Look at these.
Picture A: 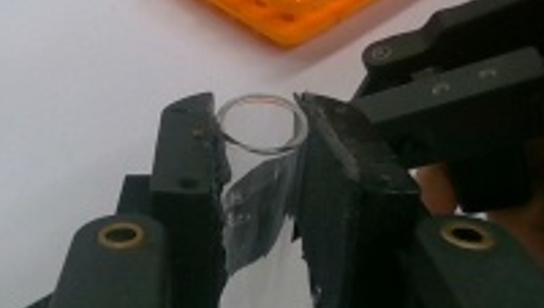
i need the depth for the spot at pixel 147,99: 33.0 cm
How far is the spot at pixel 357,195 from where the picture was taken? 8.2 cm
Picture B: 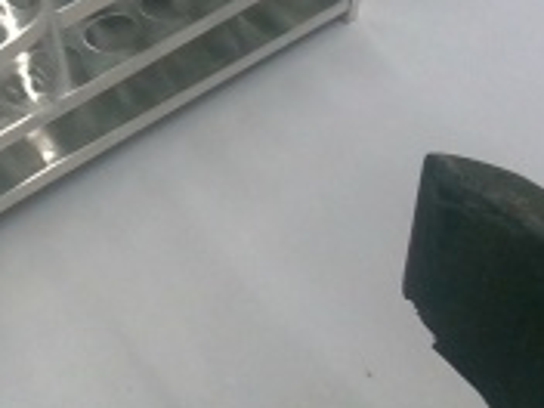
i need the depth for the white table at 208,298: 20.9 cm
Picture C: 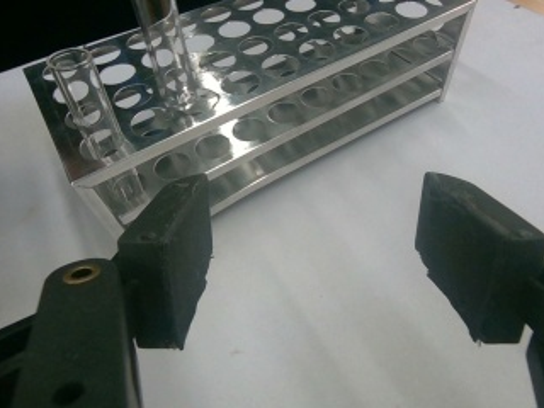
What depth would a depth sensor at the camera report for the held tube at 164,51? 15.1 cm
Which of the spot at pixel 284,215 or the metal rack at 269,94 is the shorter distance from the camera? the metal rack at 269,94
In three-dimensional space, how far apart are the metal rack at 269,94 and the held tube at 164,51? 5.0 cm
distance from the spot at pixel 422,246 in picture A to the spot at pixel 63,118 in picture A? 27.0 cm
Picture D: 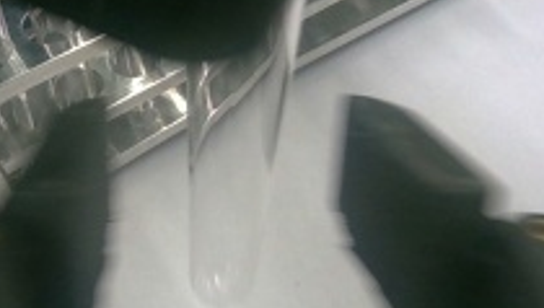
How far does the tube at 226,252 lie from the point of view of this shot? 20.0 cm
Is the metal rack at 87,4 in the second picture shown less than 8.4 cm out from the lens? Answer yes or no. no
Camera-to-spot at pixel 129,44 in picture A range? 36.3 cm
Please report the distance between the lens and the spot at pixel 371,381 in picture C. 16.1 cm
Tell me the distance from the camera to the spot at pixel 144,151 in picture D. 21.1 cm
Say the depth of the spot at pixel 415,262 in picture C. 19.4 cm
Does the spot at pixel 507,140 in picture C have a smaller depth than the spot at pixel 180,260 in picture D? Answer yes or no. no
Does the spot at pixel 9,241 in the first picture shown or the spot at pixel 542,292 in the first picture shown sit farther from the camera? the spot at pixel 9,241 in the first picture shown
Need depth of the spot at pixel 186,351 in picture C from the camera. 17.8 cm
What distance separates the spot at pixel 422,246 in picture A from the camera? 7.5 cm
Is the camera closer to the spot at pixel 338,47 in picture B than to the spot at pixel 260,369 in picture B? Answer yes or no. no
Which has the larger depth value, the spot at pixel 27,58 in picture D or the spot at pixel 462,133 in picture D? the spot at pixel 462,133 in picture D
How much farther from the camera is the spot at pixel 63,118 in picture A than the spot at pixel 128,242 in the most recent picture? 10.9 cm
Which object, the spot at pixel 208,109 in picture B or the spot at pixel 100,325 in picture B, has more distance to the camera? the spot at pixel 208,109 in picture B
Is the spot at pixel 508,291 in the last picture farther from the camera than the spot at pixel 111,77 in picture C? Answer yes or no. no
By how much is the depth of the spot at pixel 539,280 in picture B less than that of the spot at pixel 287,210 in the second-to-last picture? 13.8 cm
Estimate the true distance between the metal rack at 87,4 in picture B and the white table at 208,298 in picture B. 9.5 cm
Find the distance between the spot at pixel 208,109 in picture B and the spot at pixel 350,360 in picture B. 10.8 cm
